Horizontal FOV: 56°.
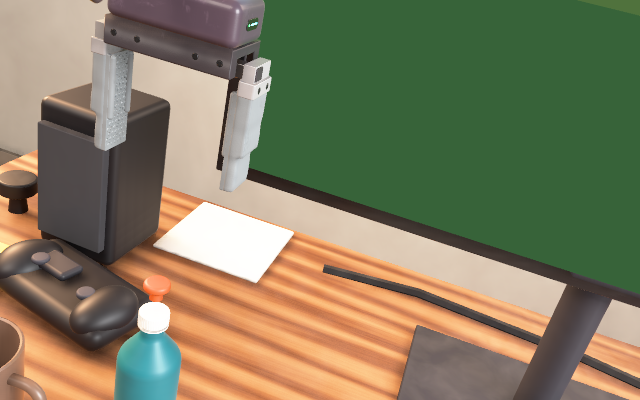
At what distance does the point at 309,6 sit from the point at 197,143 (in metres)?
1.690

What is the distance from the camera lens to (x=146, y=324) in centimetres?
54.3

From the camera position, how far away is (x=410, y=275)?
3.244 feet

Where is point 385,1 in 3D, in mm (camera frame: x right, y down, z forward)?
(61, -186, 567)

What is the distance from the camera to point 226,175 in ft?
1.430

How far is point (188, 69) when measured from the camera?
83.37 inches

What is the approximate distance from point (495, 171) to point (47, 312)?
52.5 cm

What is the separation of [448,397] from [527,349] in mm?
203

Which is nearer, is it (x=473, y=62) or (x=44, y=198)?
(x=473, y=62)

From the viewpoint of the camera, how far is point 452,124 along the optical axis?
1.944 feet

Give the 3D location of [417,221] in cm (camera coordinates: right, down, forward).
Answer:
(10.4, 2.3, 64.3)

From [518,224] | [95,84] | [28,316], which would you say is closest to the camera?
[95,84]

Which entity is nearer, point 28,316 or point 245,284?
point 28,316

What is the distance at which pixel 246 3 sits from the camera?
38.9cm

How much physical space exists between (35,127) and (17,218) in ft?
5.523

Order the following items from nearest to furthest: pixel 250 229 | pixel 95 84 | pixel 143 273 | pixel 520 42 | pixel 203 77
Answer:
pixel 95 84 < pixel 520 42 < pixel 143 273 < pixel 250 229 < pixel 203 77

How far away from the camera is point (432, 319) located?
0.892 m

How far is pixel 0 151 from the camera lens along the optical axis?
2.482 metres

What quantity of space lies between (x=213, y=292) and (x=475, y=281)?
1452 mm

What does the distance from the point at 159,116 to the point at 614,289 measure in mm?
597

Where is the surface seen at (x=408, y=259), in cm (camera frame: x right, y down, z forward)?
(31.5, 21.2, 215.2)

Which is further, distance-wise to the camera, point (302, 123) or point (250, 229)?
point (250, 229)

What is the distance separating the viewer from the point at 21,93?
7.758 feet
